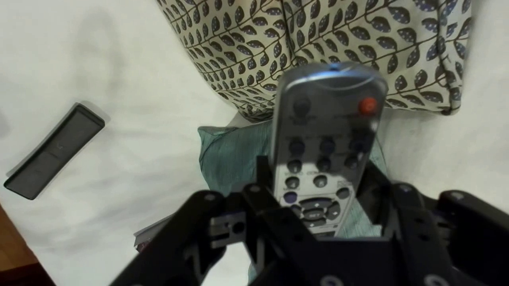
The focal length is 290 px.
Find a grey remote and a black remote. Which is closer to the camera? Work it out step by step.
Grey remote: at (331, 94), depth ~ 11.9 cm
Black remote: at (82, 124), depth ~ 49.0 cm
Comparison: 11.9 < 49.0
Closer to the camera: grey remote
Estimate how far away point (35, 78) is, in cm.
45.9
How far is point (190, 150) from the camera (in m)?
0.57
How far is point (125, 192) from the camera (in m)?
0.58
